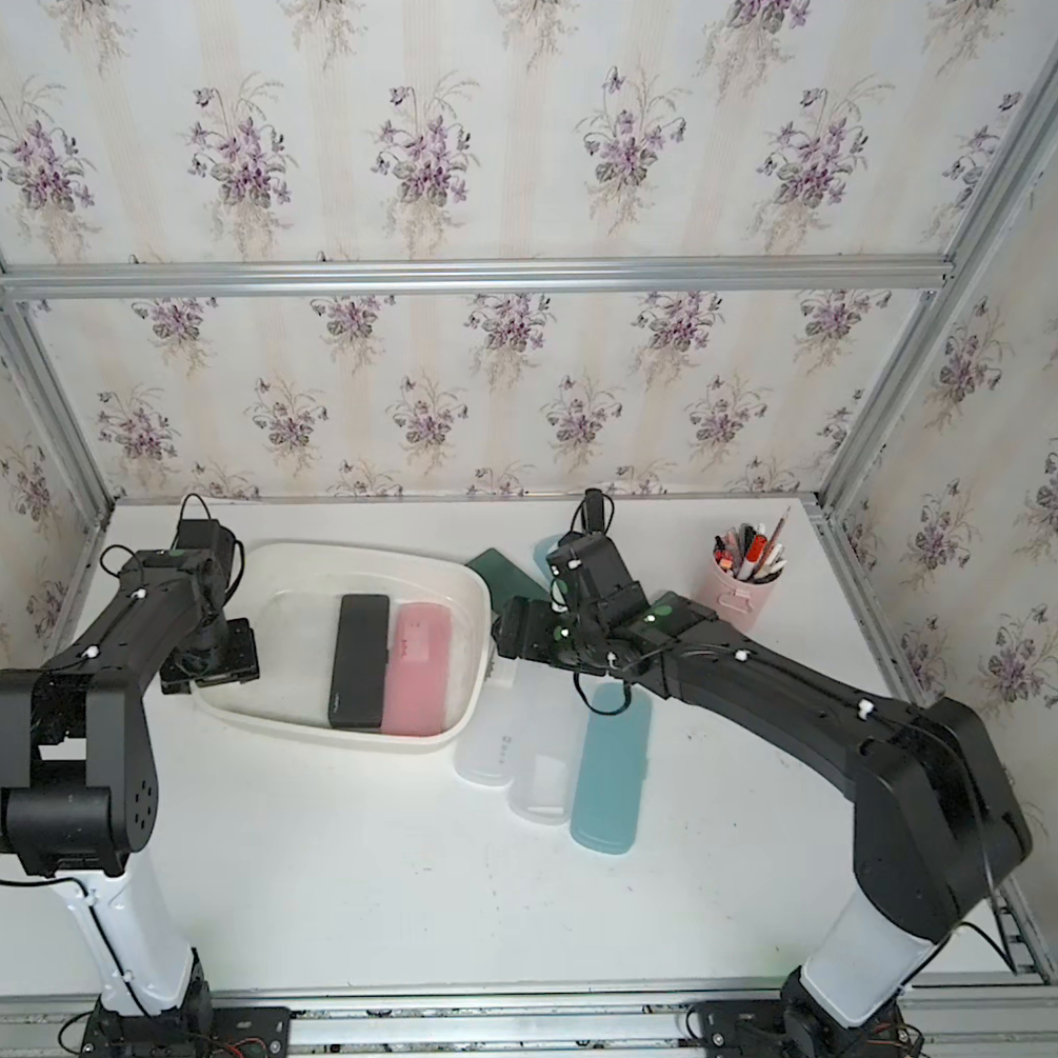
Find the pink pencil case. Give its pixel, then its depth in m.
(418, 647), 1.038 m
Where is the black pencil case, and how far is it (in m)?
(360, 658), 1.016 m
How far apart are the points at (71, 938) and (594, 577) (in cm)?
50.6
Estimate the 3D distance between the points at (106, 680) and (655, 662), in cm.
41.7
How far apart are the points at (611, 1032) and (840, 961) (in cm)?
26.1
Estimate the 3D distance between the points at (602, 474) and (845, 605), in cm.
40.8
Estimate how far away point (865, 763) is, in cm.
47.0
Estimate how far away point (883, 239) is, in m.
0.962
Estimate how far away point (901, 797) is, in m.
0.454
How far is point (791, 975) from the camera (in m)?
0.666
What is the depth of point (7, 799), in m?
0.505
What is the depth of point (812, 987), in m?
0.647
